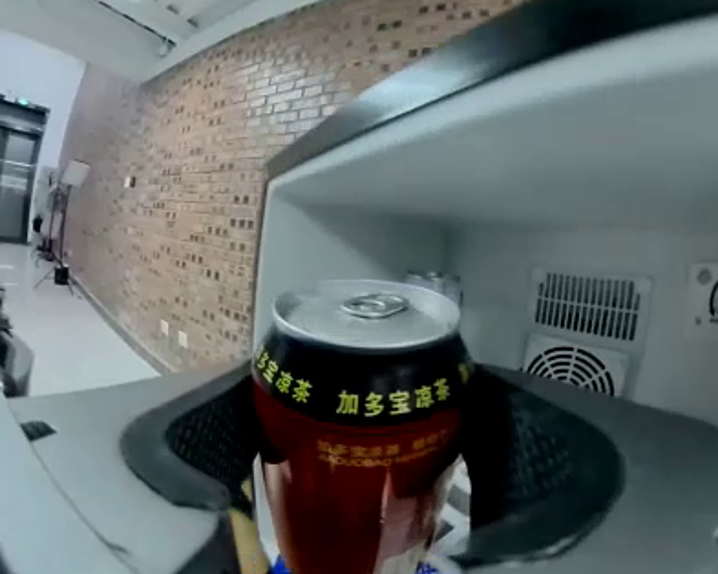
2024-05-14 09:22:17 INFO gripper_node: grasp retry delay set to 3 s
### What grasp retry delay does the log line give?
The log line gives a grasp retry delay of 3 s.

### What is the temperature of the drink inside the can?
Can't tell from the photo

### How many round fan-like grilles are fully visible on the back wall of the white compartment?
One

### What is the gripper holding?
A red and black drink can

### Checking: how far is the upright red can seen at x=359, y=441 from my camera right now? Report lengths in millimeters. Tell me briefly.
66 millimeters.

